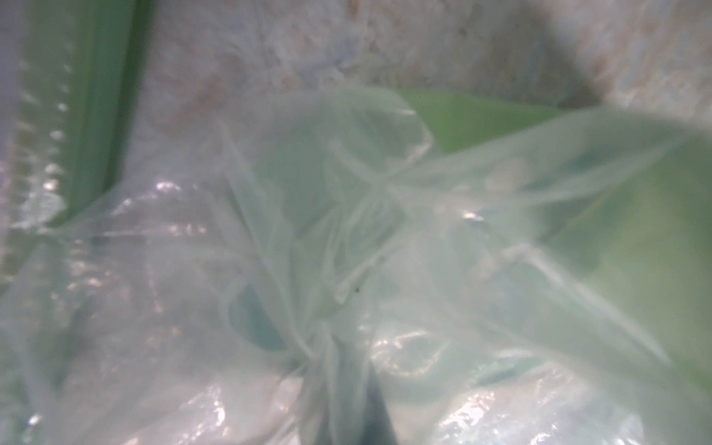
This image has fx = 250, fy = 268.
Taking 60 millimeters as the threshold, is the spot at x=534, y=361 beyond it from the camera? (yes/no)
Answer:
yes
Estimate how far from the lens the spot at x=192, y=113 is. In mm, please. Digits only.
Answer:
63
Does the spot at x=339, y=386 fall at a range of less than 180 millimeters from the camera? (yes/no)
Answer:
yes
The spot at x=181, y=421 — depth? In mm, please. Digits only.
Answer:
92
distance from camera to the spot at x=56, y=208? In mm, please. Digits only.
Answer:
60
